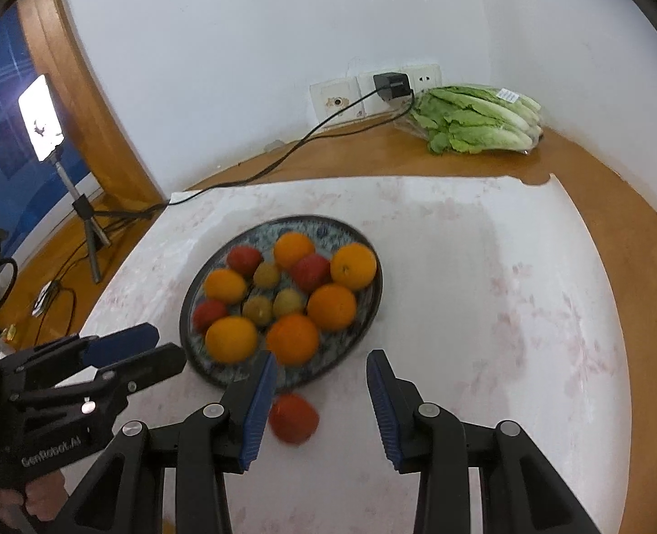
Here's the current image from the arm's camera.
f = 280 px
Give the depth of the point at (427, 334) relative to the camera. Roughly is fine. Don't use digits.
One hundred eighty-two millimetres

Give me the depth of the point at (511, 281). Roughly is fine. Don't use digits.
One hundred eighty-six millimetres

Quick one: depth of the point at (390, 219)? Roughly is fine. Don't use digits.
Two hundred sixty-nine millimetres

